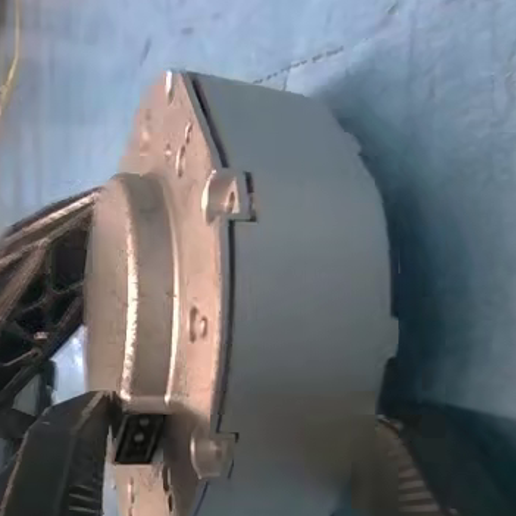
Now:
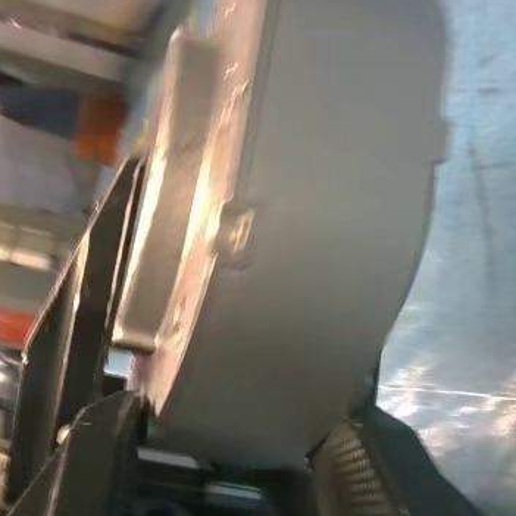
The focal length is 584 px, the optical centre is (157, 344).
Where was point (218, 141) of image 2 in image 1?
moved
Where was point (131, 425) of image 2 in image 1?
on the gripper
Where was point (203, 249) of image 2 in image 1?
moved
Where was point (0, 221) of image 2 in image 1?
out of view
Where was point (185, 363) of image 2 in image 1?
moved
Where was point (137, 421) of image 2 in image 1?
on the gripper
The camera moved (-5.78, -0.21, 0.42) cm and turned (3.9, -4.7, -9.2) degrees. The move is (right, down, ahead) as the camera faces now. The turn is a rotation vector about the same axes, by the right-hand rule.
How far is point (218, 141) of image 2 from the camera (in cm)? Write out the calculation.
In image 1: it moved, so can't triangulate
Depth by eye ≈ 7.3 cm
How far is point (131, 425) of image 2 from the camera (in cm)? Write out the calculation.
In image 1: it moves with the camera, so can't triangulate
Depth by eye ≈ 7.8 cm
